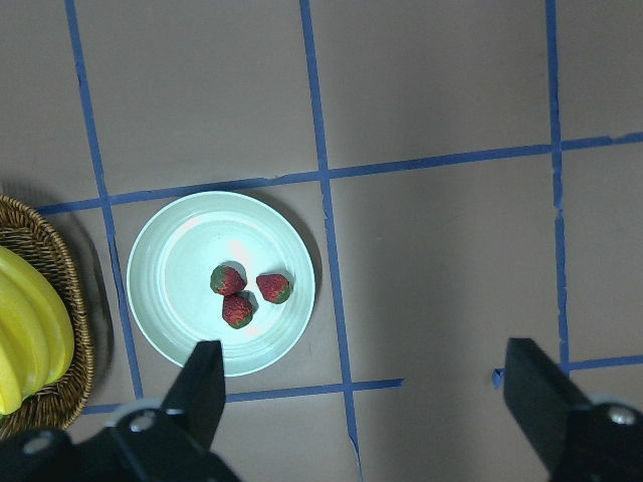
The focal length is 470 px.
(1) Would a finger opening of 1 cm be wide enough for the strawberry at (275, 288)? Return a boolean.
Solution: False
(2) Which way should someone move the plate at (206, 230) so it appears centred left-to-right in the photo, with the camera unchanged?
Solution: right
